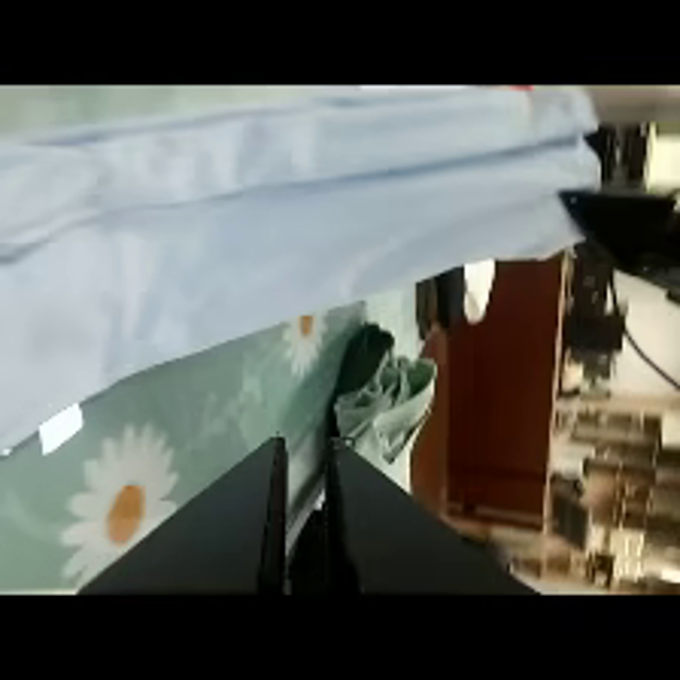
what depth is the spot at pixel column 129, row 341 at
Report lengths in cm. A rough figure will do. 43
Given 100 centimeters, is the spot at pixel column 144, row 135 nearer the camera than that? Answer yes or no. yes
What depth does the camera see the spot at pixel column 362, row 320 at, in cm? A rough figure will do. 90
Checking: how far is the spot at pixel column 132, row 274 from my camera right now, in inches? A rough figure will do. 17
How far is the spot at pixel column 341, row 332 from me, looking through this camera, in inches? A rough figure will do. 33
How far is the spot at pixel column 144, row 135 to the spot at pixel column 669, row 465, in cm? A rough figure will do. 363
